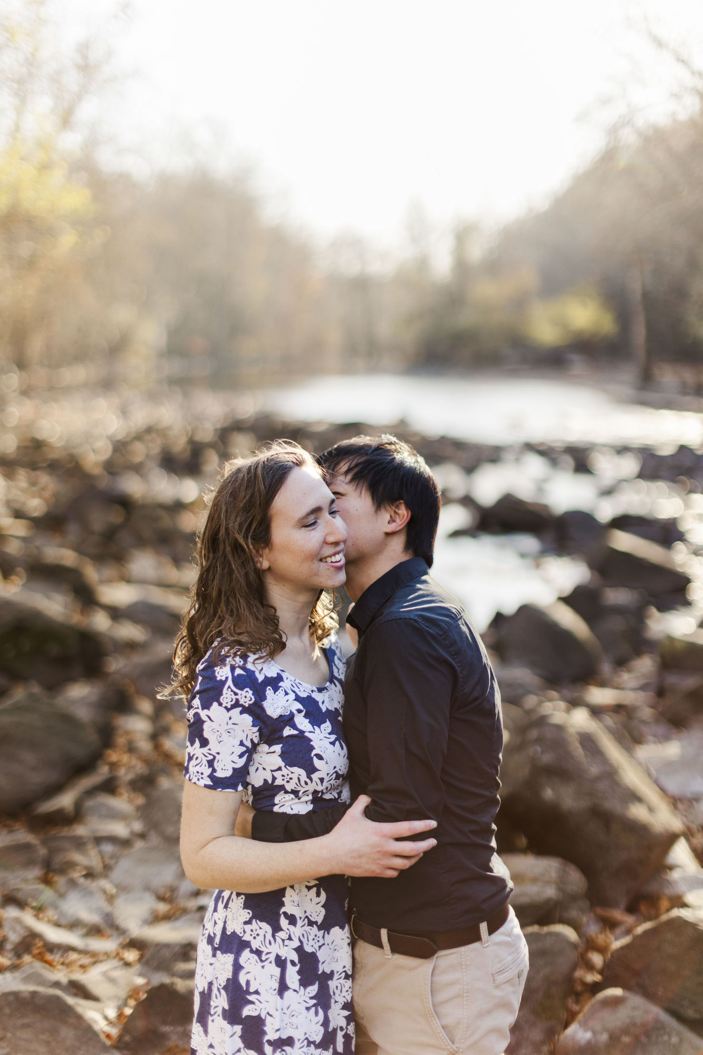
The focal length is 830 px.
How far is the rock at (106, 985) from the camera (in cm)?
357.6
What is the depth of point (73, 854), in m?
4.668
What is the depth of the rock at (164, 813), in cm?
507.0
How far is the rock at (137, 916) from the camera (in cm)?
427.0
